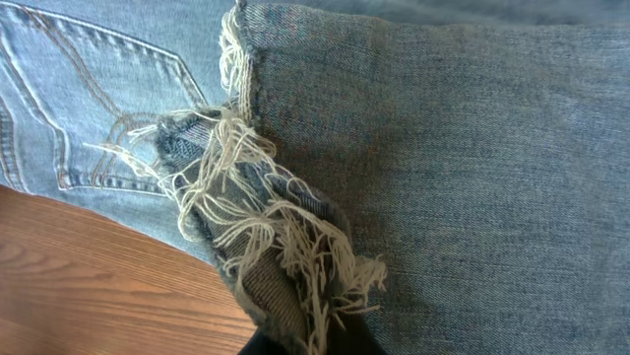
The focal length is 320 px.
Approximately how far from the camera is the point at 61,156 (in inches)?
9.60

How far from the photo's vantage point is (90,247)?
1.049ft

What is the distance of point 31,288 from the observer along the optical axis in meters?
0.36

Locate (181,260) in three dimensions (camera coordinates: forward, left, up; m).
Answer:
(0.296, 0.122, -0.079)

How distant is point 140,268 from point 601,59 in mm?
387

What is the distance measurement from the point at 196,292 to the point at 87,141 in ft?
0.54

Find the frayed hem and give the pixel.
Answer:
[286, 237]

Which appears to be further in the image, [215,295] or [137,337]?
[137,337]

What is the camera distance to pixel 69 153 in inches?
9.50

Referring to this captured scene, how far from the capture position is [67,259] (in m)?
0.33

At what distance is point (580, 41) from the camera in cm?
17.0

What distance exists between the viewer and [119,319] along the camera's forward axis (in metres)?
0.35

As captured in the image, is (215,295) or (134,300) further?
(134,300)

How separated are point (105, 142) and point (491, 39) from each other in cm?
26.2

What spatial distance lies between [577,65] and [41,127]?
0.35 meters

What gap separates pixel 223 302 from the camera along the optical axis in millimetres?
301

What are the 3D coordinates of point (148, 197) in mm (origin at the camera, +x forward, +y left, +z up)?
(248, 128, -17)

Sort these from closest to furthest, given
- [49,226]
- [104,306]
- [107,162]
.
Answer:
1. [107,162]
2. [49,226]
3. [104,306]
